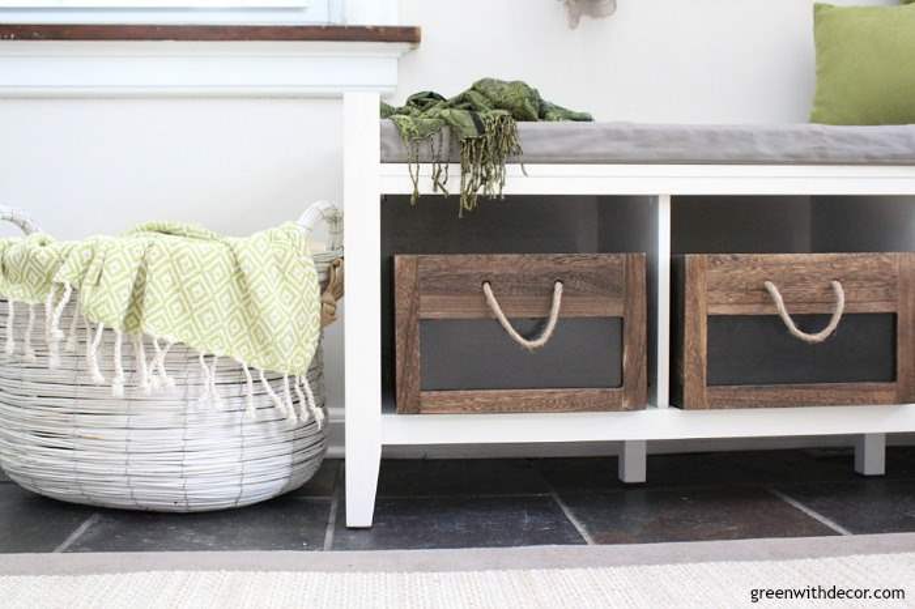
| approx. length of the wooden storage crate at [486, 350] | 1.0 ft. |
| the bench leg at [361, 484] span | 0.3 ft. |
| the dark gray tile at [688, 515] estimated length | 1.1 ft. |
| 3D dist the bench leg at [361, 484] to the wooden storage crate at [486, 350] | 0.7 ft. |
